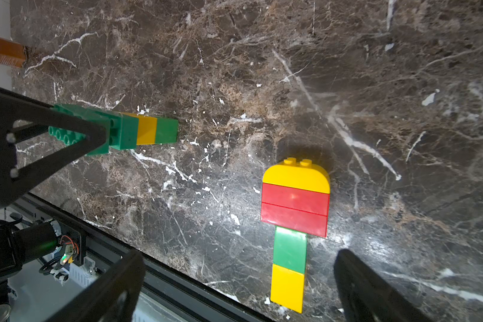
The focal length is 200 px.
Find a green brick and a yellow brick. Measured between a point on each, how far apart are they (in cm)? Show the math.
Green brick: at (290, 241), depth ~ 19.7 cm
Yellow brick: at (286, 294), depth ~ 20.1 cm
Difference in the image plane ~ 5.2 cm
Depth difference = 20.1 - 19.7 = 0.4 cm
Distance = sqrt(difference in the image plane**2 + depth difference**2) = sqrt(5.2**2 + 0.4**2) = 5.2 cm
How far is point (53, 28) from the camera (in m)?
0.422
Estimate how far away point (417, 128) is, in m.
0.176
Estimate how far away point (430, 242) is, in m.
0.176
